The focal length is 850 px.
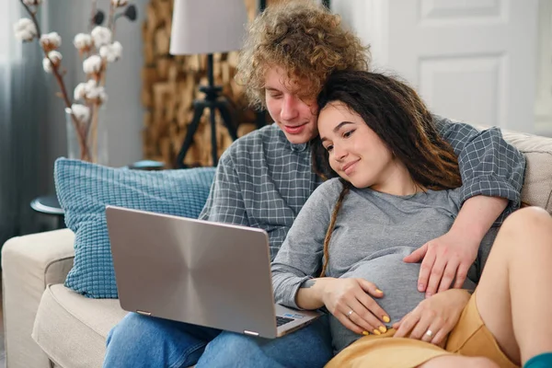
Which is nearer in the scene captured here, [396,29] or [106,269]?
[106,269]

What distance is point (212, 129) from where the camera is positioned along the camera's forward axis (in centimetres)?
335

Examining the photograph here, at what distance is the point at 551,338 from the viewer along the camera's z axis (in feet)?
4.10

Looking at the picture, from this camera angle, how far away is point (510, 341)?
1.37m

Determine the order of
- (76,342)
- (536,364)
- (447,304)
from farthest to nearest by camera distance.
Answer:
(76,342), (447,304), (536,364)

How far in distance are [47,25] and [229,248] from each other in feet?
7.86

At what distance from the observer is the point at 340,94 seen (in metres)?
1.71

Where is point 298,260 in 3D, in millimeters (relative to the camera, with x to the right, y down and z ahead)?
(44, 149, 1647)

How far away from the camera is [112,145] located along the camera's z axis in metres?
3.91

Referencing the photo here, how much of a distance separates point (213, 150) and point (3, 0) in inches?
40.1

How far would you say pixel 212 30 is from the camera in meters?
2.93

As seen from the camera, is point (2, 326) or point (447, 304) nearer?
point (447, 304)

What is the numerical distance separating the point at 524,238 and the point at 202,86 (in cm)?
205

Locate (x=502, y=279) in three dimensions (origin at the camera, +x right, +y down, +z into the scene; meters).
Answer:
(0.36, 0.15, 1.35)

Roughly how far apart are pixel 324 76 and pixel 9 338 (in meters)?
1.13

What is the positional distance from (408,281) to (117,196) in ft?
3.03

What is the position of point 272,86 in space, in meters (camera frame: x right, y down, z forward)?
(-0.01, -0.21, 1.82)

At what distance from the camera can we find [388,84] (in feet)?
5.73

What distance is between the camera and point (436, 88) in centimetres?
306

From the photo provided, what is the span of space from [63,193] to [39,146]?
55.5 inches

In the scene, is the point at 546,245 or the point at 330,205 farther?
the point at 330,205

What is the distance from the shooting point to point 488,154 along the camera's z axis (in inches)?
66.6

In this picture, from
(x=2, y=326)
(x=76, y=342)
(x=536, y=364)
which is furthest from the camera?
(x=2, y=326)
